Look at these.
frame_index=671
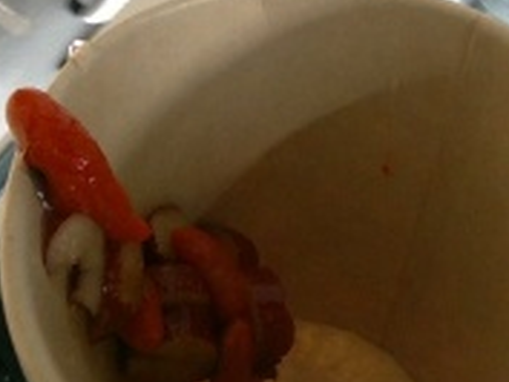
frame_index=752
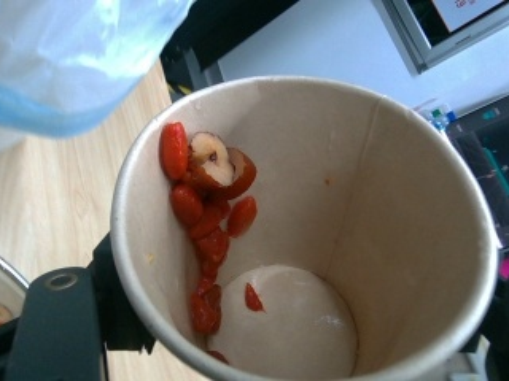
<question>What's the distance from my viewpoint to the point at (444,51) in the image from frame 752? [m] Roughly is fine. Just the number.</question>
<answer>1.24</answer>
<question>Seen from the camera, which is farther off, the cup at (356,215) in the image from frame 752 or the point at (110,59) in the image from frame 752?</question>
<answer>point at (110,59) in the image from frame 752</answer>
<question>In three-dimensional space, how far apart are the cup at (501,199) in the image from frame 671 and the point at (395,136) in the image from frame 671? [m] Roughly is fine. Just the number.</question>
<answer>0.03</answer>
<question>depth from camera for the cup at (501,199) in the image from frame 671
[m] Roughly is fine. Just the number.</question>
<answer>0.11</answer>
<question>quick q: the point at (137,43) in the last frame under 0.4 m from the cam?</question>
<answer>yes</answer>
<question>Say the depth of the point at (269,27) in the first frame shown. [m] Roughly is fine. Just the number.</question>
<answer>0.11</answer>
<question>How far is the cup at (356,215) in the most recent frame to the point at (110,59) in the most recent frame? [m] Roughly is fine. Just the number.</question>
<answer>0.15</answer>
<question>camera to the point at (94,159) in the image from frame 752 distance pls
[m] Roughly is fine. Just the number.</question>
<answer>0.40</answer>
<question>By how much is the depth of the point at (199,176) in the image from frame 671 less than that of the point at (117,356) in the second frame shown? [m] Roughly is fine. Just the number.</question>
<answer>0.20</answer>
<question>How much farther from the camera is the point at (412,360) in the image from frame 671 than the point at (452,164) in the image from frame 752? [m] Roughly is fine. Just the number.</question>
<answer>0.08</answer>
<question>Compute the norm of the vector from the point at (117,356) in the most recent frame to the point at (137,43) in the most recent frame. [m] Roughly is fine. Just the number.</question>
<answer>0.29</answer>
